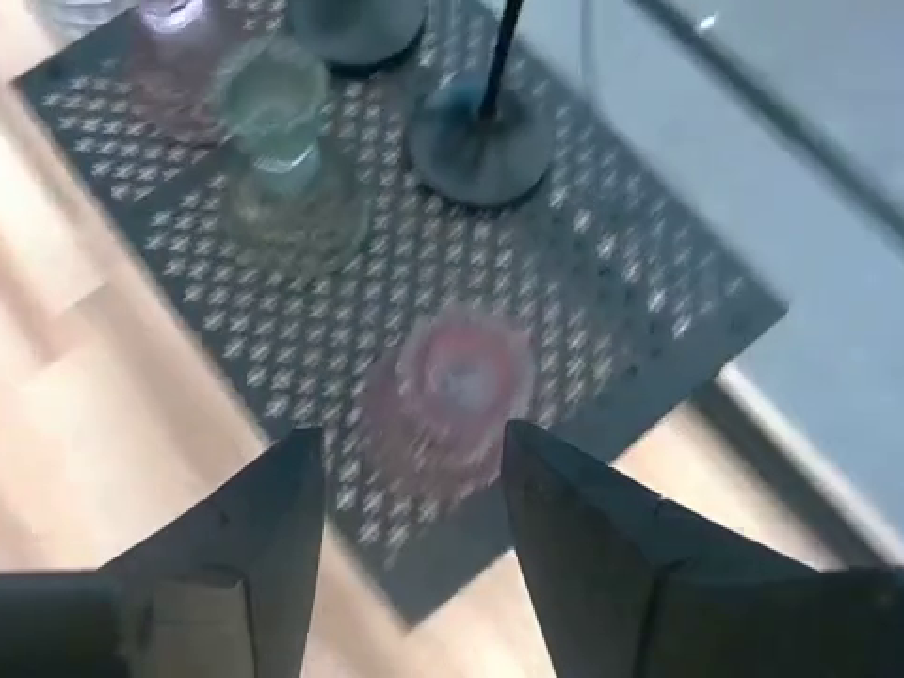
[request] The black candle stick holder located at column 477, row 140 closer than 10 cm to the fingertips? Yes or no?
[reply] no
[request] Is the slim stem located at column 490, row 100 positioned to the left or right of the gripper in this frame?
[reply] right
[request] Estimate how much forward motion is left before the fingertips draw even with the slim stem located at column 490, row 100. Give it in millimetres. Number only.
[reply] 180
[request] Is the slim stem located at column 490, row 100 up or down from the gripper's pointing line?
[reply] up
